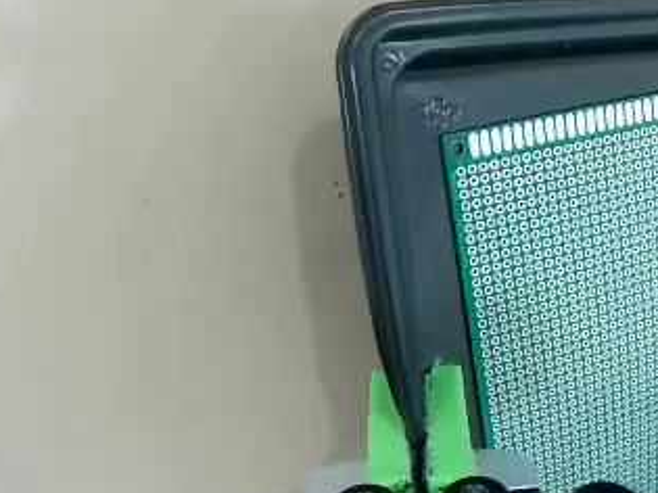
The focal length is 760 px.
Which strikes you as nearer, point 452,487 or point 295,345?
point 452,487

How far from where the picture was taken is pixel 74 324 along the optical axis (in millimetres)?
149

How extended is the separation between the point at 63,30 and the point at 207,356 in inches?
2.80

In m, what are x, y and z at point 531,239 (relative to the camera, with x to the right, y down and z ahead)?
(0.042, -0.001, 0.154)

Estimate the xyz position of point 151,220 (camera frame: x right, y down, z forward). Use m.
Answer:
(-0.035, -0.005, 0.146)

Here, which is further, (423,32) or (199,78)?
(199,78)

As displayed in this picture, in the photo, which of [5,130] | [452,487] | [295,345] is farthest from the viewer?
[295,345]

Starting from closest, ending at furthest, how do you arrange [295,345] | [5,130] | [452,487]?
[452,487]
[5,130]
[295,345]

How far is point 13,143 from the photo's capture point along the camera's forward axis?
0.446ft

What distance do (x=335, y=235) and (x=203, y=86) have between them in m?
0.04

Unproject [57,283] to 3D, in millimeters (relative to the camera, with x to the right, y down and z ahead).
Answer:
(-55, 8, 146)

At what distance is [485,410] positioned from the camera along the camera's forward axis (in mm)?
163

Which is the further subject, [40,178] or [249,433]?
[249,433]

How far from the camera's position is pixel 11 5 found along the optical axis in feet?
0.42

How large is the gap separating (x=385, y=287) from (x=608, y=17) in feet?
0.21

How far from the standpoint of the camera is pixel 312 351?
0.16 metres

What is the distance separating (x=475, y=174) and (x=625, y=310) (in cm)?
5.1

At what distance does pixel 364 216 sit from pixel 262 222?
0.03 m

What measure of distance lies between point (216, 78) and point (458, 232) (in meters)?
0.06

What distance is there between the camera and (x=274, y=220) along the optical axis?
0.15 m

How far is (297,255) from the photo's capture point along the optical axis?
0.504 ft

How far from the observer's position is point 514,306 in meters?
0.16

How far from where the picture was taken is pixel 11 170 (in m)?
0.14
